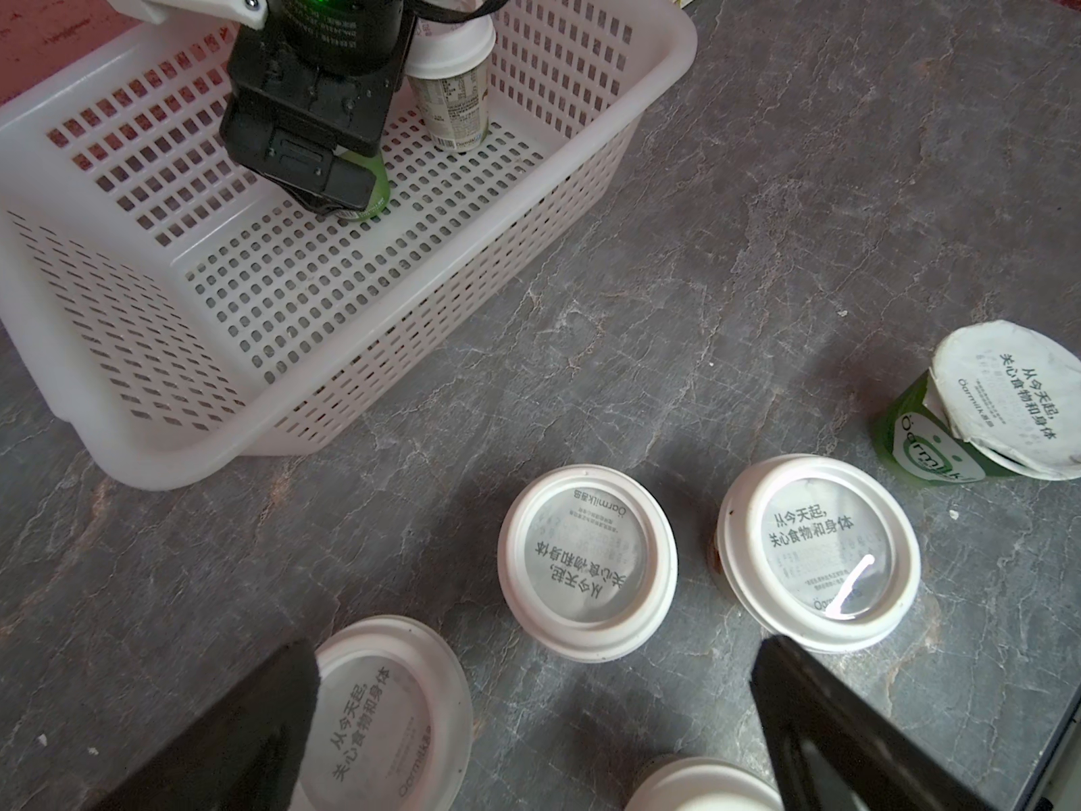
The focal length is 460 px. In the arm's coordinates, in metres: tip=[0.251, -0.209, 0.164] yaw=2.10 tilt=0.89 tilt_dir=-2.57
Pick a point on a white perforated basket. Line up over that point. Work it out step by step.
White perforated basket: pixel (213, 319)
Where the gripper would land: (548, 642)
Offset right in the picture ≈ -0.233 m
Offset up in the picture ≈ 0.185 m
Picture right, in the arm's axes = (cos(yaw), sin(yaw)) = (cos(2.10), sin(2.10)) = (-0.505, 0.863)
Picture up, in the arm's axes = (-sin(yaw), cos(yaw)) = (-0.863, -0.505)
Move = offset right × picture right + offset up × picture up = -0.233 × (-0.505, 0.863) + 0.185 × (-0.863, -0.505) = (-0.042, -0.295) m
New position = tip + move = (0.251, -0.209) + (-0.042, -0.295) = (0.209, -0.504) m
Length of the move = √((-0.042)² + (-0.295)²) = 0.298 m
Lined up to begin with (within 0.02 m)? 0.298 ≥ 0.02, so no
